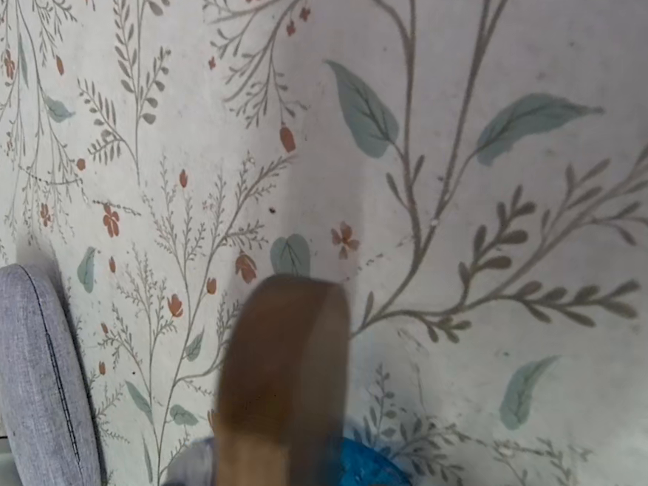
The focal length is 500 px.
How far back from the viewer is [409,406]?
0.160 metres

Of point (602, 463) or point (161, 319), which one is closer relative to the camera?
point (602, 463)

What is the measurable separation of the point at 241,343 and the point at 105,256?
0.176m

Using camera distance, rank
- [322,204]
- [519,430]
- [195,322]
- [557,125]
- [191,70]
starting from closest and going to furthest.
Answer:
1. [557,125]
2. [519,430]
3. [322,204]
4. [191,70]
5. [195,322]

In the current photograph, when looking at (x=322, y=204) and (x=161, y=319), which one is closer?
(x=322, y=204)

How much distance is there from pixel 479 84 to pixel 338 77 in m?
0.043

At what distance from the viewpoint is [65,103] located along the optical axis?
256mm

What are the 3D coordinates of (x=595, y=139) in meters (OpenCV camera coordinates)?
(0.059, -0.022, 0.116)

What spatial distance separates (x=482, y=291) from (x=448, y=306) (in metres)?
0.011

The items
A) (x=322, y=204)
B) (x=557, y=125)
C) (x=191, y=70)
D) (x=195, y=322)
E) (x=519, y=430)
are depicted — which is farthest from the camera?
(x=195, y=322)

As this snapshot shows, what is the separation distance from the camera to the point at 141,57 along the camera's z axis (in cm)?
20.8

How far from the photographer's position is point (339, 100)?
0.153 metres

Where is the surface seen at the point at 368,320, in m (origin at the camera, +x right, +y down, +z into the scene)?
(0.013, 0.023, 0.163)

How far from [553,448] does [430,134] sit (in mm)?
83

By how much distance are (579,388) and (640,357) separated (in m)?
0.015

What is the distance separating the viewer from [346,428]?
0.579ft

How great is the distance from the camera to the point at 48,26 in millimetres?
252

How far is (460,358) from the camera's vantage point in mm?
146

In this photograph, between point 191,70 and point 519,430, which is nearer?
point 519,430

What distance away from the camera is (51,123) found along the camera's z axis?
270mm

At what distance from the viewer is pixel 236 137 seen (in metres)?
0.183

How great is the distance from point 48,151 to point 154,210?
0.107 metres

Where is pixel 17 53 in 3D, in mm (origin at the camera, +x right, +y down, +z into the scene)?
(-187, -107, 280)
